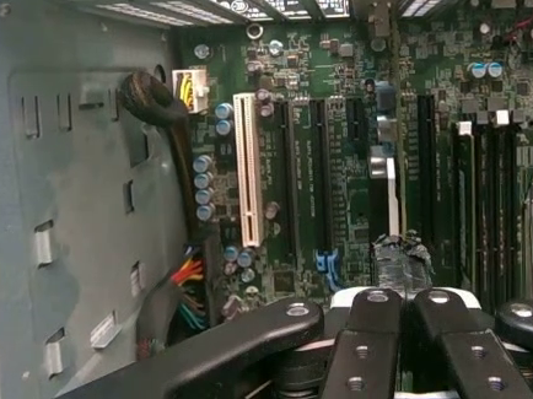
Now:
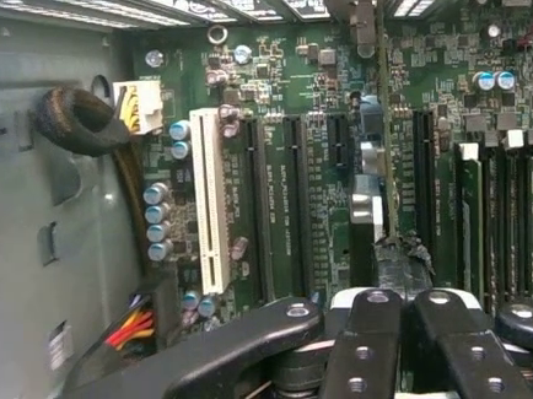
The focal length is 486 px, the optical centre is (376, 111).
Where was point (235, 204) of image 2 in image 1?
[268, 174]
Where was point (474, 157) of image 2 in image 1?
[468, 132]
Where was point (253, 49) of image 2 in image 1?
[284, 44]
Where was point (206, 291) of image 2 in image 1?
[246, 244]
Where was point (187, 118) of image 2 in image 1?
[229, 101]
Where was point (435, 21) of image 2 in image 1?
[436, 20]
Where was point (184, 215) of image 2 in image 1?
[225, 183]
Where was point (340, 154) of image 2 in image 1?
[357, 130]
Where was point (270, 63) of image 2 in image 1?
[298, 55]
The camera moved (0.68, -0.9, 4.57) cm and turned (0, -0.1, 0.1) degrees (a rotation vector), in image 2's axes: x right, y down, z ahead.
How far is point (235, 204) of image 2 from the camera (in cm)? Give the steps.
Same point in image 1: (268, 174)
Lens distortion: small
With the camera's turn undone = (268, 174) rotated by (0, 0.1, -0.1) degrees = (269, 174)
Parallax in x = 269 - 235 = 34 px
Pixels from centre = 269 - 376 = -107 px
Depth = (focal length * move right - pixels from centre * move ahead) / parallax = (486 * 0.68 - (-107) * 4.57) / 34 = (330.48 - (-488.99)) / 34 = 819.47 / 34 = 24.1 cm
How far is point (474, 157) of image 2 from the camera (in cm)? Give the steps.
Same point in image 1: (468, 132)
Lens distortion: small
With the camera's turn undone = (468, 132) rotated by (0, 0.1, -0.1) degrees = (469, 132)
Parallax in y = 132 - 157 = -25 px
Pixels from centre = 132 - 111 = 21 px
Depth = (focal length * move down - pixels from centre * move ahead) / parallax = (486 * (-0.9) - 21 * 4.57) / (-25) = (-437.4 - 95.97) / (-25) = -533.37 / (-25) = 21.3 cm
